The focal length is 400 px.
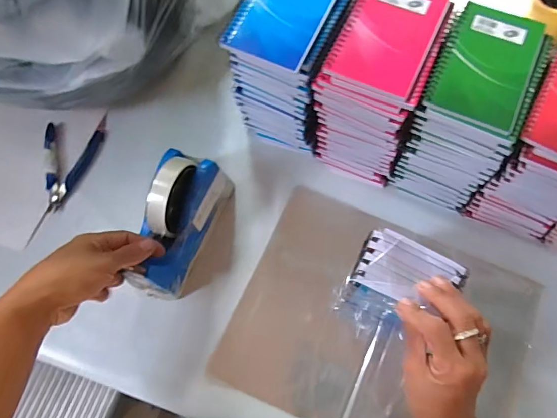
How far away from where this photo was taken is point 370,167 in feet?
1.639

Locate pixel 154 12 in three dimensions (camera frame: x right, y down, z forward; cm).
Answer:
(-13.4, -21.5, 46.9)

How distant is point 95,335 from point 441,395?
380 millimetres

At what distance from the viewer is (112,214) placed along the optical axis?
537 millimetres

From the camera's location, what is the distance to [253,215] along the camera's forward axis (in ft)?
1.690

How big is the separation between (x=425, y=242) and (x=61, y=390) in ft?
2.573

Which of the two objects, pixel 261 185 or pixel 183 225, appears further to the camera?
pixel 261 185

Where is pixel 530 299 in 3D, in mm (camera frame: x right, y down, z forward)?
(306, 110, 455)

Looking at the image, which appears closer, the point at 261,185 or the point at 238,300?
the point at 238,300

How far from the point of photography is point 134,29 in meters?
0.456

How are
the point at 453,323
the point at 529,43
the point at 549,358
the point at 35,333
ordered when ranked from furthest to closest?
1. the point at 549,358
2. the point at 529,43
3. the point at 35,333
4. the point at 453,323

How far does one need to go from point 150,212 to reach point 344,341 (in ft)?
0.846

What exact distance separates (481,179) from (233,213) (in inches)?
11.62

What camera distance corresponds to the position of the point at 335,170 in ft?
1.754

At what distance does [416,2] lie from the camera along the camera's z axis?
38.9cm

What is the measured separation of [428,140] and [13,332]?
1.301 feet

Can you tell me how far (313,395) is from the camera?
1.444ft

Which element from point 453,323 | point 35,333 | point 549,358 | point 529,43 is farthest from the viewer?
point 549,358

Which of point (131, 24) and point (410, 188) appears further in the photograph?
point (410, 188)

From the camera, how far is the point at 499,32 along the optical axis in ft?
1.232

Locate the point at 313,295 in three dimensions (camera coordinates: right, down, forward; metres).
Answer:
(0.044, 0.104, 0.477)

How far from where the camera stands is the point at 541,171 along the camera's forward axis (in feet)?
1.168

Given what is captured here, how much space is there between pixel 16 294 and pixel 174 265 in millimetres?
152
